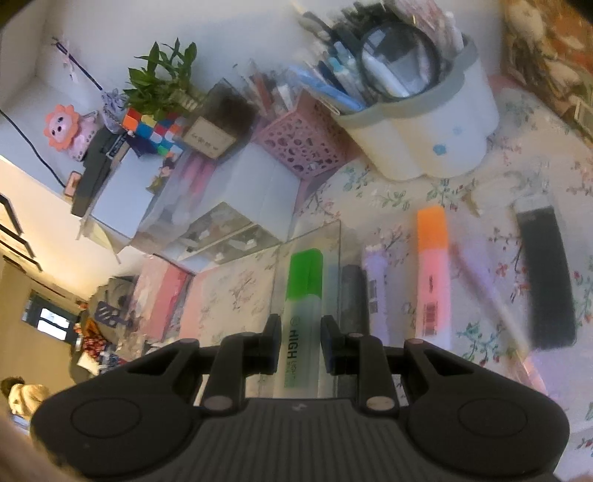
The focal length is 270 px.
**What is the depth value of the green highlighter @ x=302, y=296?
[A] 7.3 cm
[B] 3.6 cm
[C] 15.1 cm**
[C]

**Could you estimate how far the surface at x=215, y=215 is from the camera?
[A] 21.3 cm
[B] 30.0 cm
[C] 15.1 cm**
[B]

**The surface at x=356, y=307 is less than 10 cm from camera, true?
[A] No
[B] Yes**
[A]

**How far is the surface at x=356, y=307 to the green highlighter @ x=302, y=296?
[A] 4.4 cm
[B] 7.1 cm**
[B]

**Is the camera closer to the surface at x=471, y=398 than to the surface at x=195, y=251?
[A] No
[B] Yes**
[B]

